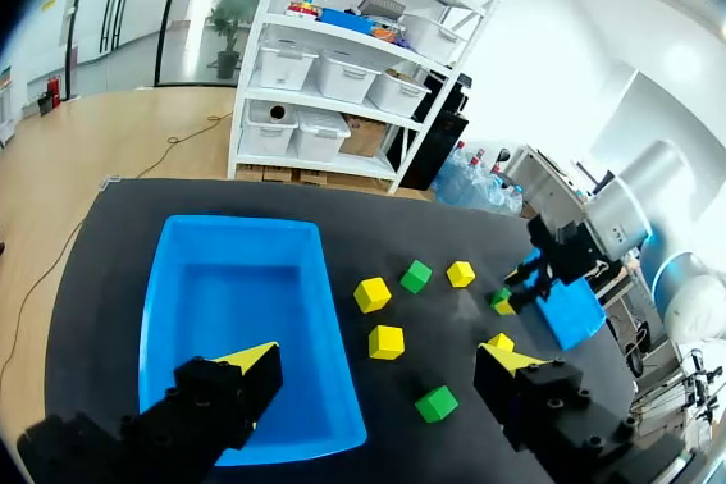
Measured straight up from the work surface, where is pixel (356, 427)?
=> 6.7 cm.
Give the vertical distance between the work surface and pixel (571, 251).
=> 17.3 cm.
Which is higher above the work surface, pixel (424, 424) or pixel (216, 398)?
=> Pixel (216, 398).
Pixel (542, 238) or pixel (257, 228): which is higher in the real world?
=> Pixel (542, 238).
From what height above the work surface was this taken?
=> 27.4 cm.
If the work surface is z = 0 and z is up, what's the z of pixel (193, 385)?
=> 18.3 cm.
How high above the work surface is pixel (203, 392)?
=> 18.3 cm.
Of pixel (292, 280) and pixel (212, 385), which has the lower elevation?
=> Pixel (292, 280).
